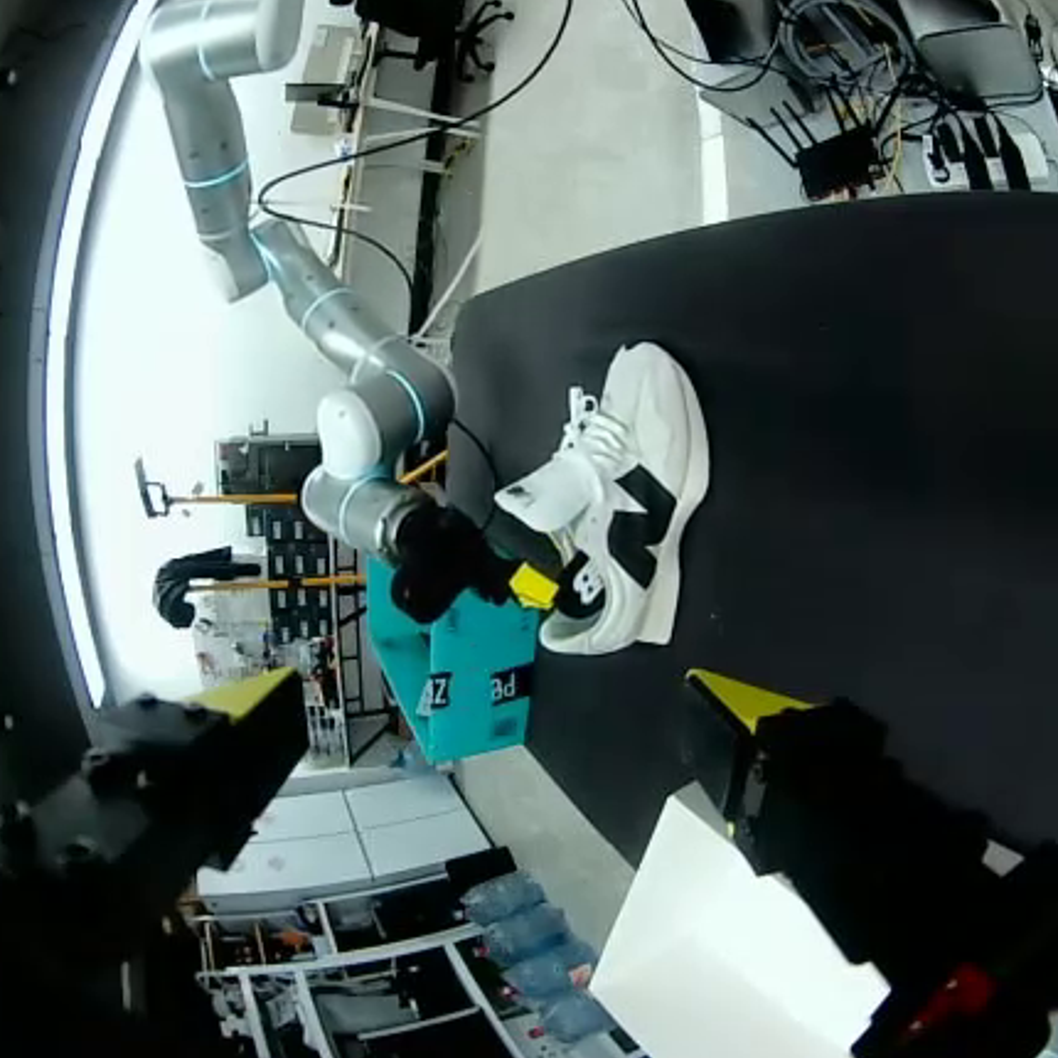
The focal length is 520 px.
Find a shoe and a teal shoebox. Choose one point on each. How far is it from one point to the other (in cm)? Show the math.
Shoe: at (626, 483), depth ≈ 43.2 cm
Teal shoebox: at (461, 675), depth ≈ 66.2 cm
Difference in the image plane ≈ 29.7 cm
Depth difference = 66.2 − 43.2 = 23.0 cm
Total distance = √(difference in the image plane² + depth difference²) = √(29.7² + 23.0²) = 37.6 cm
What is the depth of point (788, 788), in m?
0.065
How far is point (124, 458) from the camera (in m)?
2.743
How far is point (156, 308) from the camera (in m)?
2.660
